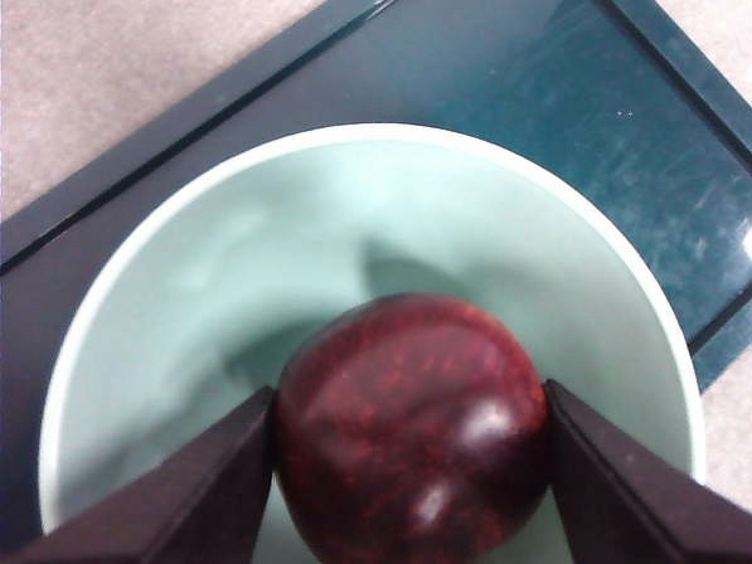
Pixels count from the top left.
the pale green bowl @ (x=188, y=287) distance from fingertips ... 2.3 inches
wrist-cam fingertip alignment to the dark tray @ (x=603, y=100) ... right 2.4 inches, up 2.2 inches
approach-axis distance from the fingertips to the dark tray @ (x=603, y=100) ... 3.5 inches
